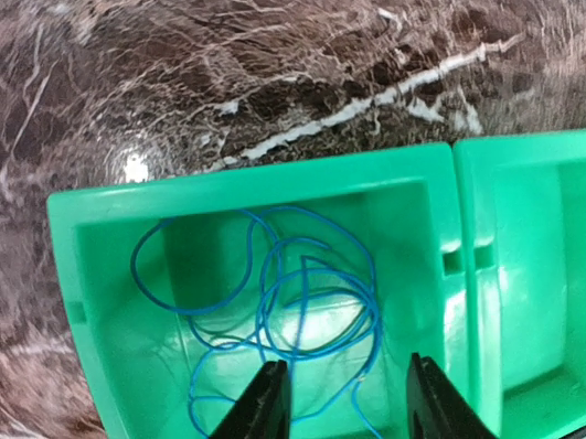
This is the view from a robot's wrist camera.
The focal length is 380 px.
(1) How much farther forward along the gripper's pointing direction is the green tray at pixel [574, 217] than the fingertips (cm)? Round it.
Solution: 10cm
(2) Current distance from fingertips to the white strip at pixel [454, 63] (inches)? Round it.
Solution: 6in
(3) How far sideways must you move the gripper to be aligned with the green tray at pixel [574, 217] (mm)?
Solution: 131mm right
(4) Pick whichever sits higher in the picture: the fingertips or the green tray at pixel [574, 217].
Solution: the green tray at pixel [574, 217]
